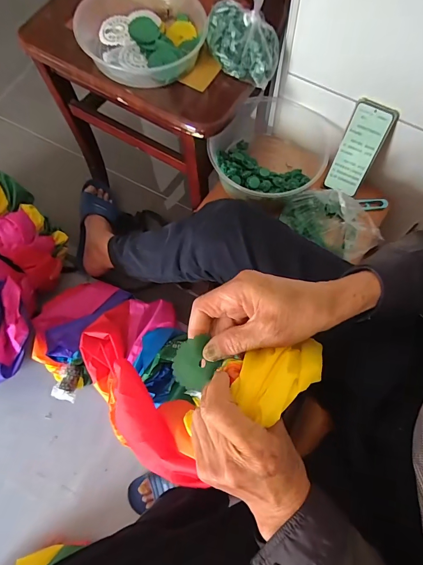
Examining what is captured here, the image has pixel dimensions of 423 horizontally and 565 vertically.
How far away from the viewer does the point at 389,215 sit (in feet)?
2.664

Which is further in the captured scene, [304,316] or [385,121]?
[385,121]

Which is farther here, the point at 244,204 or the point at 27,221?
the point at 27,221

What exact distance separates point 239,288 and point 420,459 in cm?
25.7

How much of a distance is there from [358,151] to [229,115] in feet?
0.857

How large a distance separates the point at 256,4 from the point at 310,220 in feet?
1.200

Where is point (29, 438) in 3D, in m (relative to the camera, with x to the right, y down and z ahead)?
(-0.452, 0.398, 0.785)

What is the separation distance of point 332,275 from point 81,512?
76.9 cm

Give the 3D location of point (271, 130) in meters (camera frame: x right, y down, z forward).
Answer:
(0.139, -0.323, 0.781)

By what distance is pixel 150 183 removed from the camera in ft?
4.731

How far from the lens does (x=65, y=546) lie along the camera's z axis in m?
0.646

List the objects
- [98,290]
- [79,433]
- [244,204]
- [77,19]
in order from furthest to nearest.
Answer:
[98,290], [79,433], [77,19], [244,204]

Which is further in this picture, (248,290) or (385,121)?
(385,121)

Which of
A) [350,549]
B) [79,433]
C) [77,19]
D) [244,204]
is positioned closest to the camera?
[350,549]

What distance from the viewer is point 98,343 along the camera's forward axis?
31.49 inches

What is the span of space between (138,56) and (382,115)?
1.489 ft

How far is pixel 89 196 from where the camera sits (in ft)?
3.179

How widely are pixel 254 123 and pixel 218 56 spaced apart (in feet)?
0.489

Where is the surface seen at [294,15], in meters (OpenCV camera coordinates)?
(0.144, -0.432, 0.619)

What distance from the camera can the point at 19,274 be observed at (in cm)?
79.8

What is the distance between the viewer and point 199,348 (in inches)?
11.73

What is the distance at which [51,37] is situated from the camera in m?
0.718

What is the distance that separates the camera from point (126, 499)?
2.310 feet
